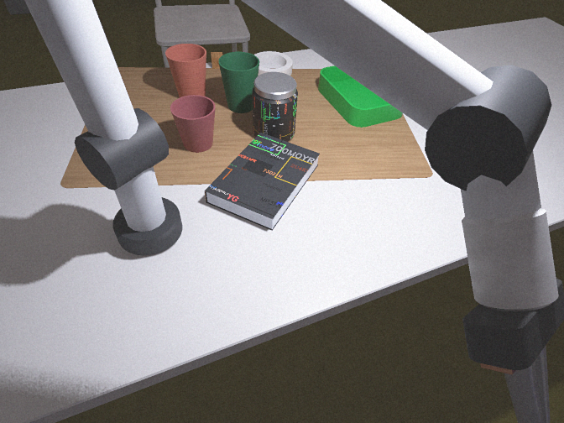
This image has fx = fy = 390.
Which is closer to where the photo was taken from, the tray at <356, 97> or the cup at <195, 128>?

The cup

Tell me the distance from the camera to the spot at <368, 255>. Report lengths in millimetres.

606 mm

From this vantage point, how far off is the spot at <394, 346>? Report lengths in millimetres.

1338 mm

camera to the spot at <275, 65> distance pls
Report lengths in millimetres.

1007 mm

How far into the scene is the spot at <164, 221>, counting from the camera? Report lengths in millimetres.

593 mm

The spot at <268, 209> closer than 1000 mm to the lens? Yes or no?

Yes

How far from the camera would you say the spot at <306, 110> is? Report lengths in millimetres.

872 mm

What's the spatial distance between the tray at <356, 97> and the spot at <268, 209>? Report lengths in millimetres.

437 mm

